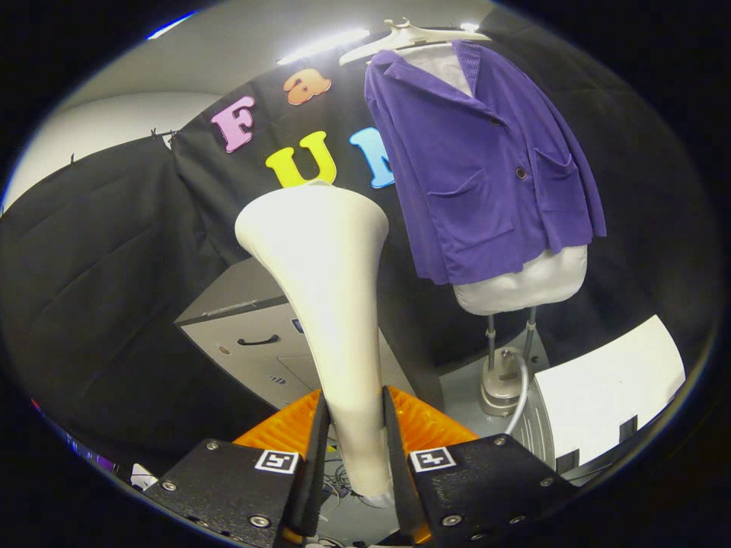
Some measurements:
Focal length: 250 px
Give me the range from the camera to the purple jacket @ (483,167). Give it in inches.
15
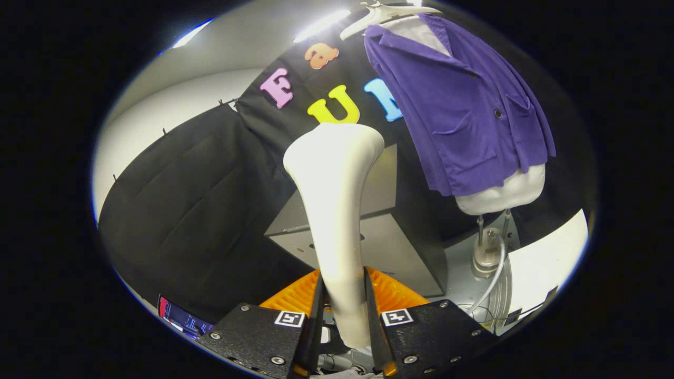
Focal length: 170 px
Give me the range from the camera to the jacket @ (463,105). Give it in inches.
11
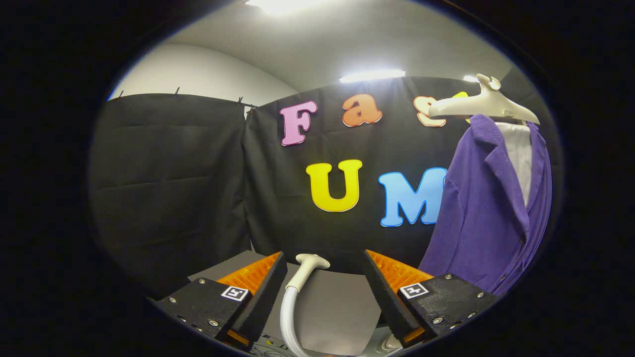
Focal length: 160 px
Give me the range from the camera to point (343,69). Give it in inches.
83
